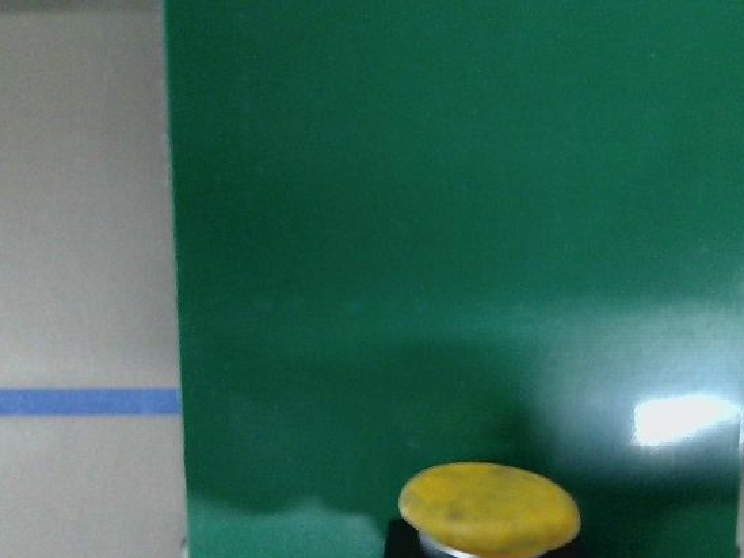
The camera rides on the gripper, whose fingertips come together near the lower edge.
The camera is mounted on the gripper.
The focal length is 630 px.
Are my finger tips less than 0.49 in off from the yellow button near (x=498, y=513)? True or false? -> false
